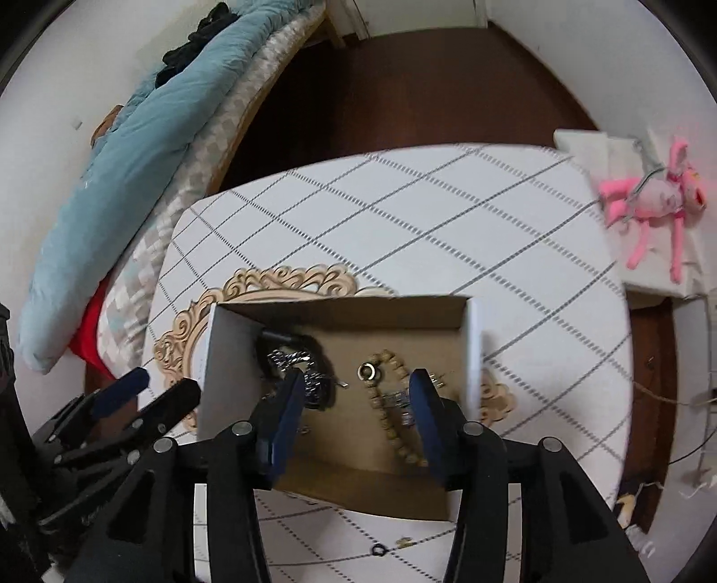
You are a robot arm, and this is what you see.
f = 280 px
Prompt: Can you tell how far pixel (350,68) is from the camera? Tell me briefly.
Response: That's 113.4 cm.

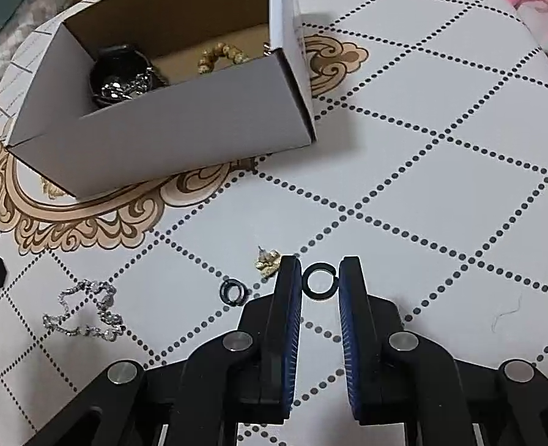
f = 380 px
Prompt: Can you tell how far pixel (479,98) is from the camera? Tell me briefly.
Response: That's 17.9 cm.

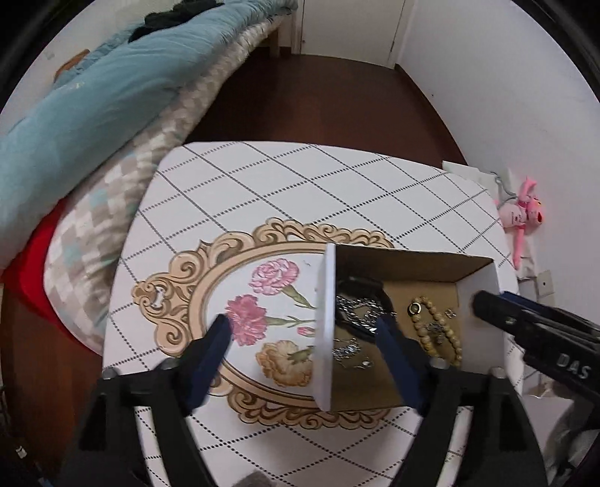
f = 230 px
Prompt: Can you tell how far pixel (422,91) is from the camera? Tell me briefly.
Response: That's 118.4 cm.

